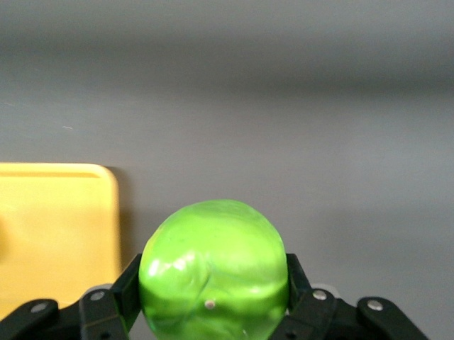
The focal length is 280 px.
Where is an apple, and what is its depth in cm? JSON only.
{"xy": [213, 278], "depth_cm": 11.1}
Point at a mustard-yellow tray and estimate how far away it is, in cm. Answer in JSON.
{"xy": [60, 234], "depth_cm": 45.7}
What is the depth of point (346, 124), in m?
0.428
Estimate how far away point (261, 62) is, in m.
0.428
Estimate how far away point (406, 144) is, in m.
0.426
